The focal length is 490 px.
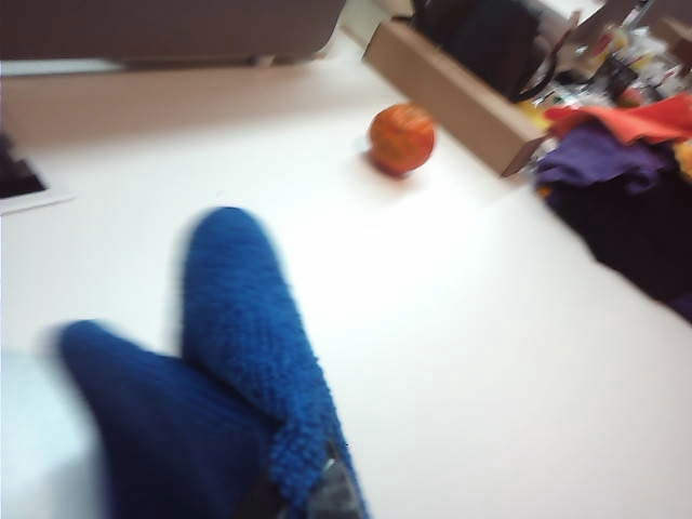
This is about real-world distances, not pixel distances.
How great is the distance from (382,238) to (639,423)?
296mm

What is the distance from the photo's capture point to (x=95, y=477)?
23.3cm

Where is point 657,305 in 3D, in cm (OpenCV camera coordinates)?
(39.0, 5.8, 63.6)

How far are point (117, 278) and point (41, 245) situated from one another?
0.053 meters

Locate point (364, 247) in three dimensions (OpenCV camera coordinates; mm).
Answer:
(9, -13, 468)

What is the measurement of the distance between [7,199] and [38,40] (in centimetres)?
14.3

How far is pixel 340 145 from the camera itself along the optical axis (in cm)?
58.0

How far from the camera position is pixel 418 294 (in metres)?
0.454

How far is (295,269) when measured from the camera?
0.410 m

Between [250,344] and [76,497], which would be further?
[76,497]

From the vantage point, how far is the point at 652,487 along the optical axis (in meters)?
0.408

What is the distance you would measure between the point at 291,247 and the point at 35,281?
0.188 meters

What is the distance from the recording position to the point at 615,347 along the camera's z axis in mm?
529

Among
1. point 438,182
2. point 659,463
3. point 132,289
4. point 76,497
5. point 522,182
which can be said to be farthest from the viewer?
point 522,182

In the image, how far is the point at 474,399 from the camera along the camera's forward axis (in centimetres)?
39.3

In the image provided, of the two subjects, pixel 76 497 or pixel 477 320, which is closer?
pixel 76 497

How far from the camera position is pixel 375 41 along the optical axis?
2.564 feet
